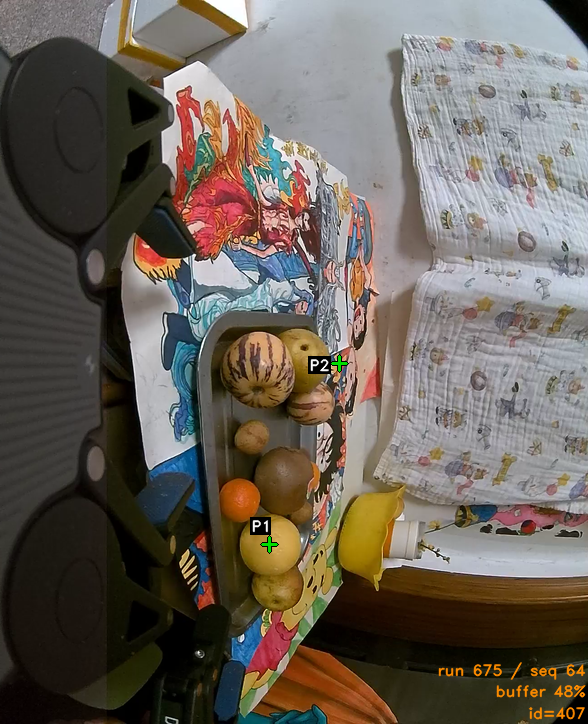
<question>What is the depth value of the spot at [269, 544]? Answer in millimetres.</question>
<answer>249 mm</answer>
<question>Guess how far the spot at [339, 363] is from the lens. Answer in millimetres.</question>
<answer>476 mm</answer>
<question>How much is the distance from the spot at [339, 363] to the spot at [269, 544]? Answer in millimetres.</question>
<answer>290 mm</answer>
